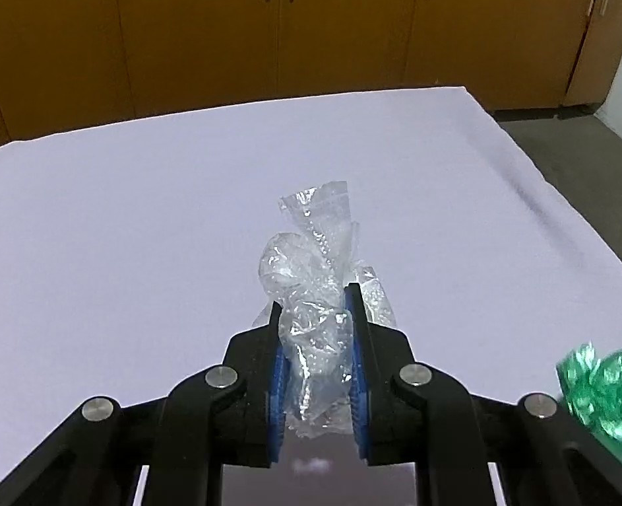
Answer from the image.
What depth does the camera see the point at <247, 232> at?
Close to 28.1 cm.
Which of these two is further from the camera: the point at <498, 103>, the point at <456, 200>?
The point at <498, 103>, by depth.
What distance is the point at <235, 364> from the camera at?
Its depth is about 8.4 cm.
Is the separation between the point at <78, 452> and the camera under 10 cm?
Yes.
how far the point at <498, 103> from the point at <247, 232>
~131.1 cm
Please determine whether the point at <101, 191> is closer to the camera than the point at <314, 457>.
No.
